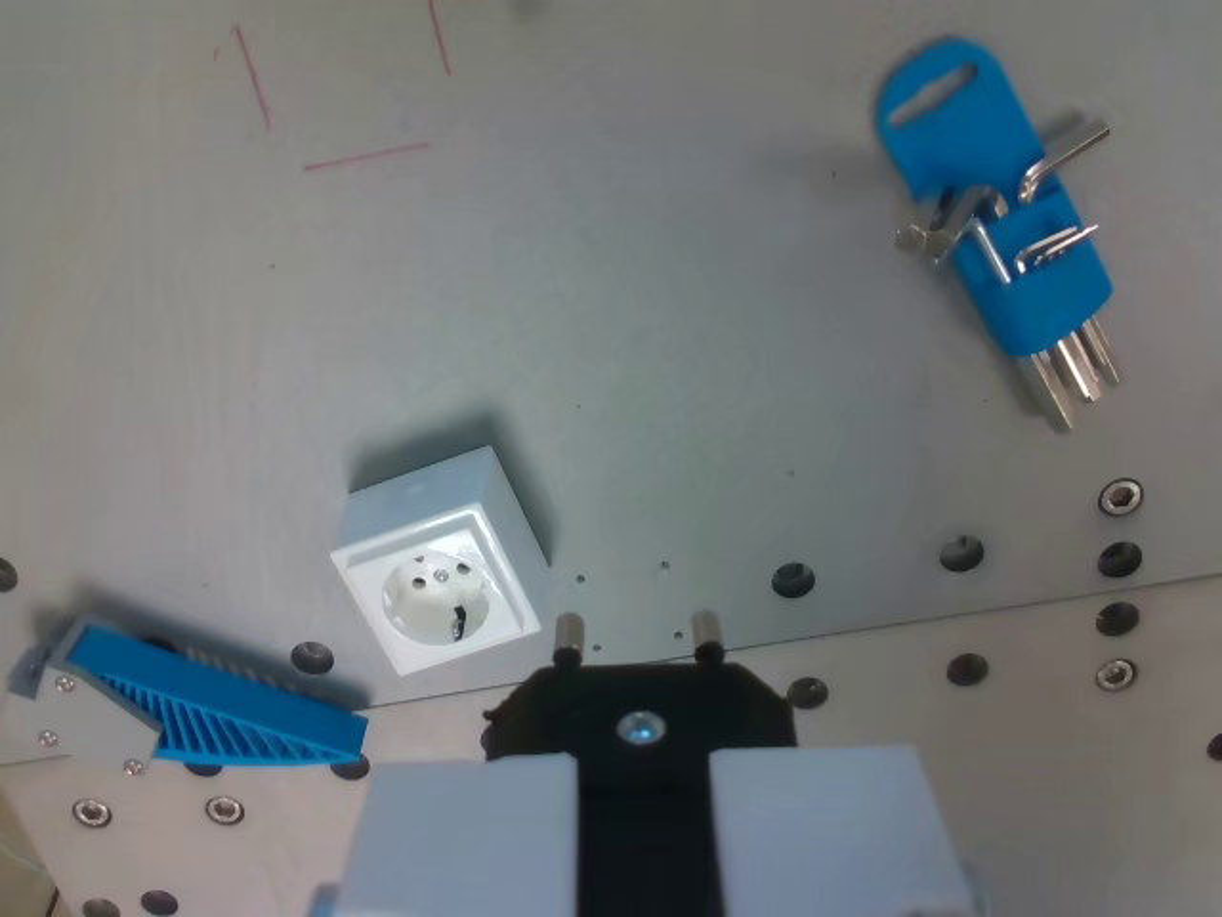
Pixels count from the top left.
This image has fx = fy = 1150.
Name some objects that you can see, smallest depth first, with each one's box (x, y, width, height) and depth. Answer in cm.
- blue plastic bracket: [876, 38, 235, 319], 37.1 cm
- blue hex key set: [876, 38, 243, 392], 37.6 cm
- white power socket: [332, 447, 216, 227], 42.0 cm

